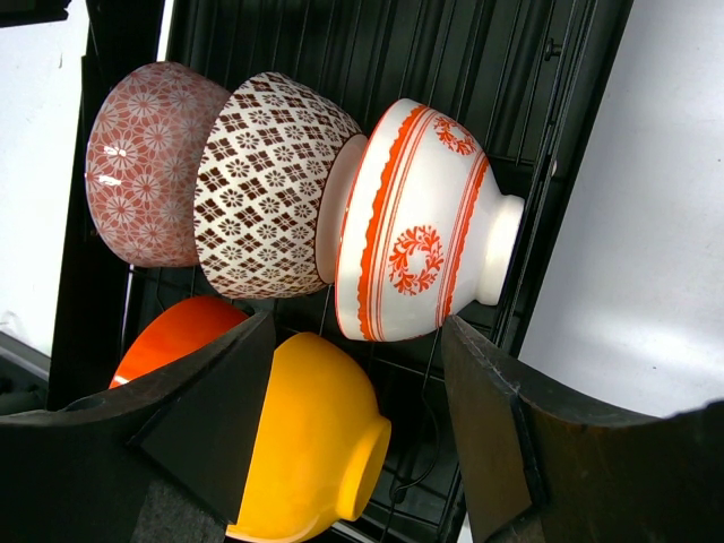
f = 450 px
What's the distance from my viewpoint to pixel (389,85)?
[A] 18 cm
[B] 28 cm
B

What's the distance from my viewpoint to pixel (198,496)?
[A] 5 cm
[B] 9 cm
B

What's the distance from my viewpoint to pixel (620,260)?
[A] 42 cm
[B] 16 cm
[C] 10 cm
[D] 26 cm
D

